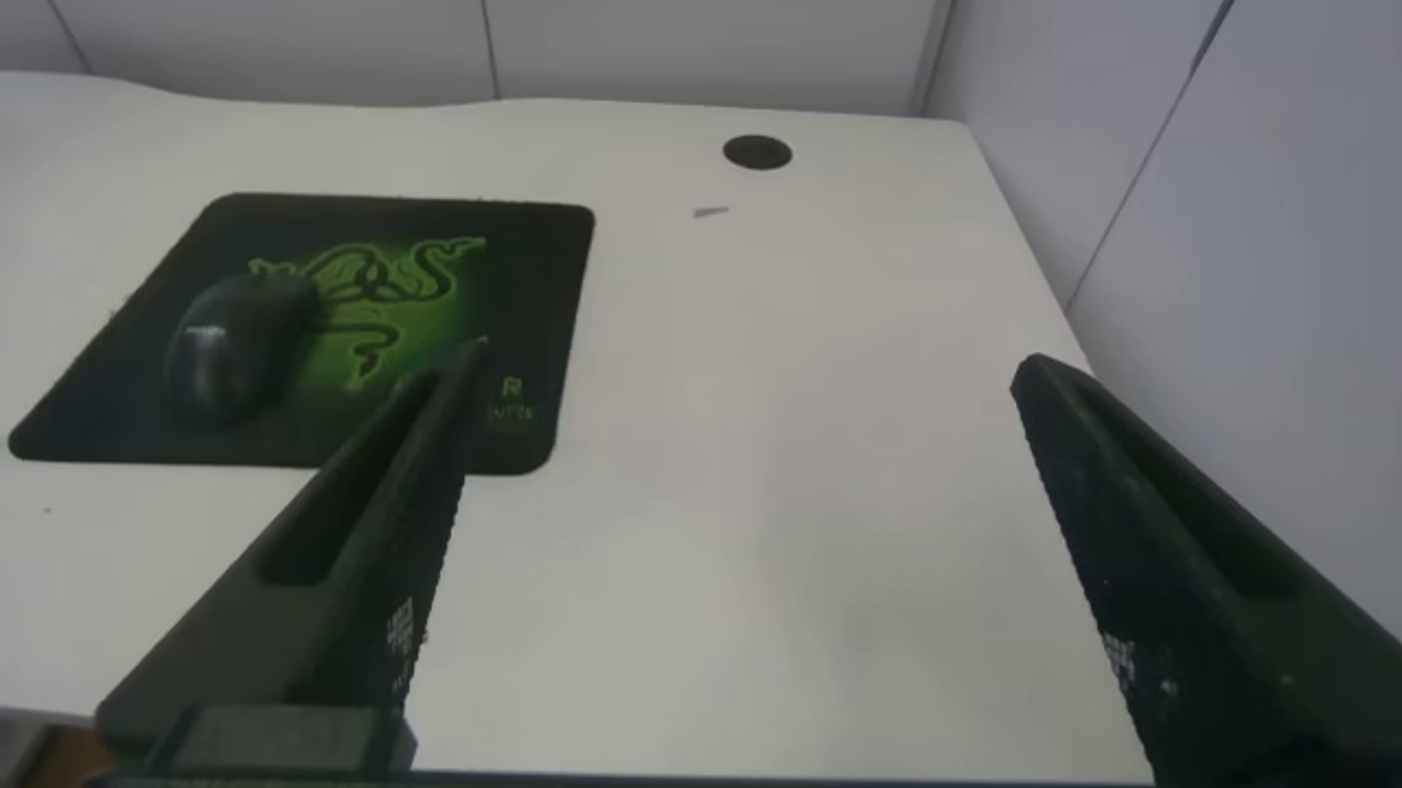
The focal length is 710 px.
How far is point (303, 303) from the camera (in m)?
0.419
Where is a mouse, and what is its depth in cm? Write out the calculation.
Pixel: (242, 331)
Endpoints: (196, 423), (270, 276)
Apparent size = √((270 − 196)² + (423 − 276)²) = 165 px
True size ≈ 9.5 cm
Distance from the camera = focal length × true size / apparent size = 710 × 9.5 / 165 = 40.9 cm
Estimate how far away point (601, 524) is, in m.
0.344
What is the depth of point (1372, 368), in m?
0.283
